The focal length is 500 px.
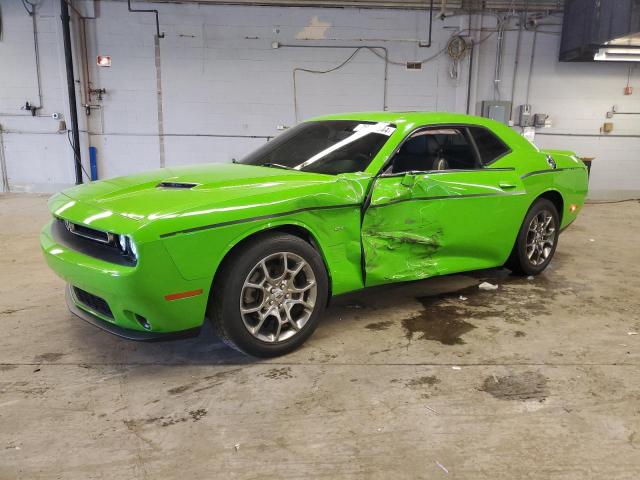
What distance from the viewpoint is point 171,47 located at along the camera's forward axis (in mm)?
9117

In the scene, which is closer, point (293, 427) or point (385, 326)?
point (293, 427)

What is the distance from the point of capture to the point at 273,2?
896 cm

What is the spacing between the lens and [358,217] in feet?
9.77

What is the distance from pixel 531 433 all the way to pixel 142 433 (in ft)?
5.45

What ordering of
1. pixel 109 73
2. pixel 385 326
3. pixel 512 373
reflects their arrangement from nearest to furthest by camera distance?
pixel 512 373 → pixel 385 326 → pixel 109 73

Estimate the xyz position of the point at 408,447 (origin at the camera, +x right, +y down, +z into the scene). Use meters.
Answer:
(0.36, 0.85, 2.04)

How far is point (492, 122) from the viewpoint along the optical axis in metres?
4.07

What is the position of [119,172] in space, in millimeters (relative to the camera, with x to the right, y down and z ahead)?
(-3850, -1296, 9617)

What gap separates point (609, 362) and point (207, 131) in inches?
320

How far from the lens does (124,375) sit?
2.64m

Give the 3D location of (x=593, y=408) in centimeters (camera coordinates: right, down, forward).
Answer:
(127, 78, 233)

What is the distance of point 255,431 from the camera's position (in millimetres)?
2158

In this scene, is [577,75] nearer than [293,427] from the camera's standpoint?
No

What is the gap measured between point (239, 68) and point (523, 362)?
795cm

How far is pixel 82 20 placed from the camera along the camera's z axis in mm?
9016

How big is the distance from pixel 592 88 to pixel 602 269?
6266 mm

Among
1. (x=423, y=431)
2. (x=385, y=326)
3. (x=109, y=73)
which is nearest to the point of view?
(x=423, y=431)

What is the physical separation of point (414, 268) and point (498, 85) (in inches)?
292

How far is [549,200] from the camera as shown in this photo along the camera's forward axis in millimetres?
4344

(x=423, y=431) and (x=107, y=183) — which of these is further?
(x=107, y=183)

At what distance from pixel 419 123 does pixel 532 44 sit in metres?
7.33

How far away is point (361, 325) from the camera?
3307 millimetres
